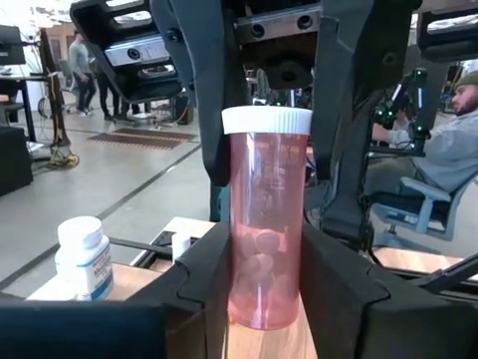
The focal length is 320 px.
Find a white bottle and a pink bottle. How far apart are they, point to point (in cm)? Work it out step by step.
White bottle: at (83, 255), depth ~ 31.1 cm
Pink bottle: at (267, 129), depth ~ 8.9 cm
Difference across the image ~ 18.1 cm
Depth difference = 31.1 - 8.9 = 22.2 cm
Straight-line distance = sqrt(difference across the image**2 + depth difference**2) = sqrt(18.1**2 + 22.2**2) = 28.6 cm
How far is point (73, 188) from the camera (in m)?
3.28
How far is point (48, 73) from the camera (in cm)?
430.1
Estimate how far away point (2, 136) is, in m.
3.01
